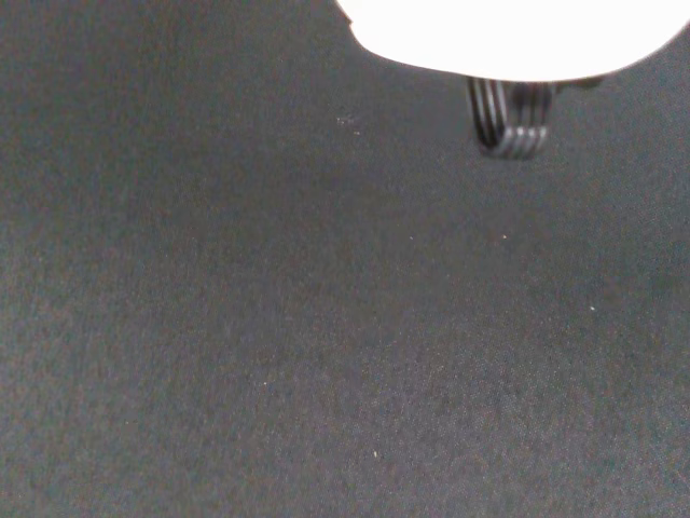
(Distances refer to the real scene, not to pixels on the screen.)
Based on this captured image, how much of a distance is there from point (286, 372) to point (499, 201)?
0.093 m

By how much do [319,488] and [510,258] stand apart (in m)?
0.102

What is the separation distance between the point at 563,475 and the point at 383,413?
6.3 centimetres

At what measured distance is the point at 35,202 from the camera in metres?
0.233

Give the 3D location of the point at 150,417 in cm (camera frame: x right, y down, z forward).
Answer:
(-6.9, 5.5, 23.1)

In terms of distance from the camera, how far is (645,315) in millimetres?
218

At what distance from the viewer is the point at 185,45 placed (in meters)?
0.229

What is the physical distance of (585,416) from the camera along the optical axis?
22.0cm

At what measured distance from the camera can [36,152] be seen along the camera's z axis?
23.3cm

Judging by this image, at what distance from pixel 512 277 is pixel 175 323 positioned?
0.383 ft

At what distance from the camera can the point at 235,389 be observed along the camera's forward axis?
229mm

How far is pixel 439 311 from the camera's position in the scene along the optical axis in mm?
223

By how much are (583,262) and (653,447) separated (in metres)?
0.065

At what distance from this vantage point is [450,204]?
0.730 feet

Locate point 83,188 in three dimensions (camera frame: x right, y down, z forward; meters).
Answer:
(-0.092, -0.025, 0.232)

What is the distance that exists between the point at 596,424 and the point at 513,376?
3.1cm

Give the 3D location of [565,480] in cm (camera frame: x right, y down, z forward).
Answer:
(7.2, 7.3, 22.1)

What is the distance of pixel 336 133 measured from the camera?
22.5 centimetres
